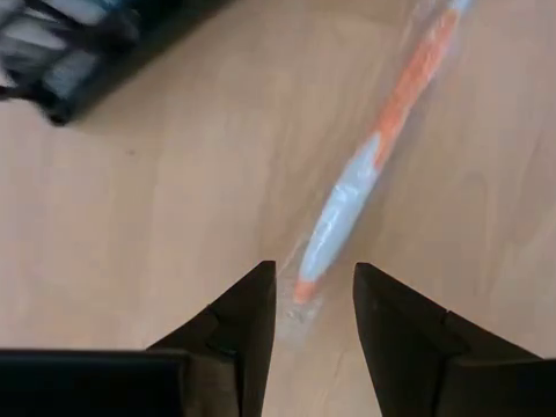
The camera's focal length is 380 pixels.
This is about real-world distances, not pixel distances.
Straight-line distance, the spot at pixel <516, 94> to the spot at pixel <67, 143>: 18.5 cm.
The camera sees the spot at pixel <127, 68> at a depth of 15.7 cm.
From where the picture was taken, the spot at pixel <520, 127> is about 14.0 cm away.
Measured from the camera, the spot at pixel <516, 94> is 13.9 cm away.
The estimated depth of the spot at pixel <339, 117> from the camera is 14.9 cm.
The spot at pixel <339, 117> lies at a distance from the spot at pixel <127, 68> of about 9.1 cm.
